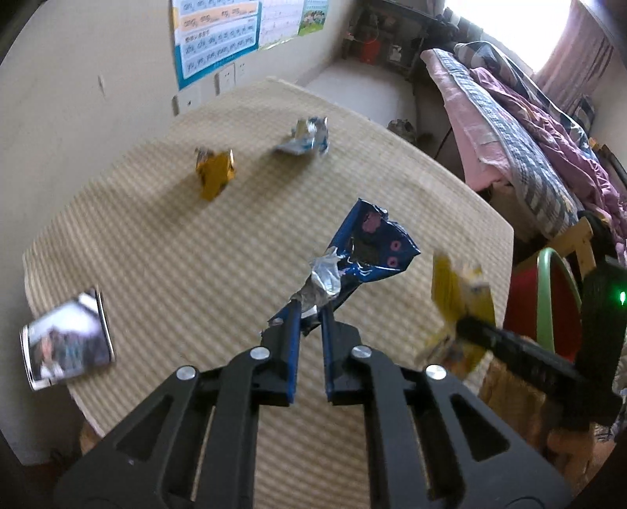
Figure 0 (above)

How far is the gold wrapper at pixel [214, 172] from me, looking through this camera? 21.6 cm
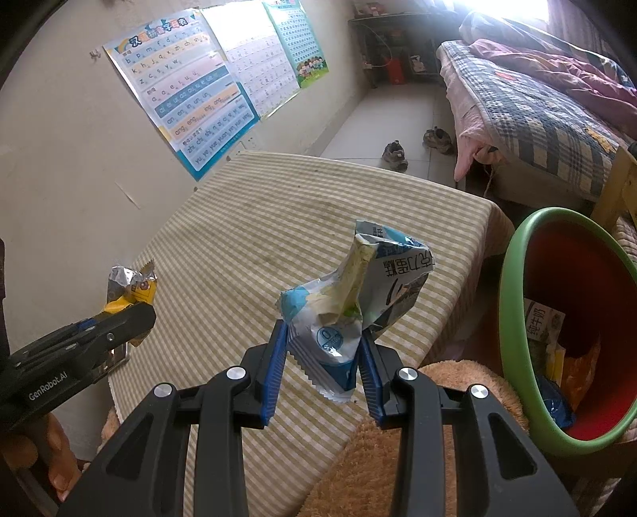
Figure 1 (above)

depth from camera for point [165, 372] 24.9 cm
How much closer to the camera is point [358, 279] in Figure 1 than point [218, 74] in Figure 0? 42.7 cm
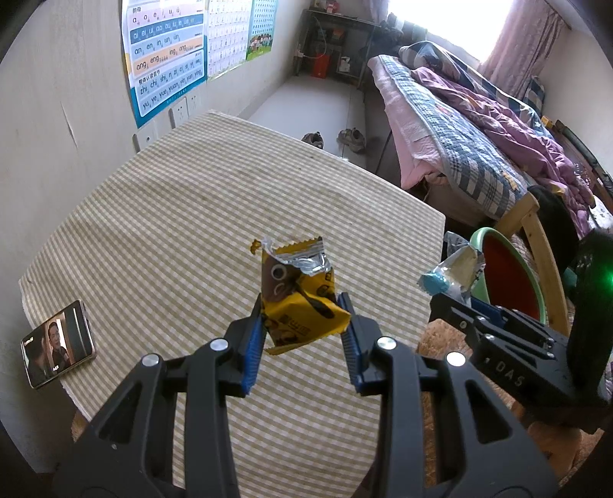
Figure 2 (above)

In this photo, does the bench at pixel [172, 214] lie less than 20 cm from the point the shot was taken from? Nope
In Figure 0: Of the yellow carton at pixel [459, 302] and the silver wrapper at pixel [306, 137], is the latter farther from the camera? Yep
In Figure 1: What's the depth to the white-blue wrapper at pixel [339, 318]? 10.5 cm
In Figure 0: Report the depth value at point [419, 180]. 30.1 cm
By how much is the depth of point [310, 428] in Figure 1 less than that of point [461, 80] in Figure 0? 53.8 cm
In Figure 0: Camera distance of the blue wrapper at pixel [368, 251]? 16.3 cm
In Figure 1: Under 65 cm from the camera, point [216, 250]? Yep
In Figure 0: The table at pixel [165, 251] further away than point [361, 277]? Yep
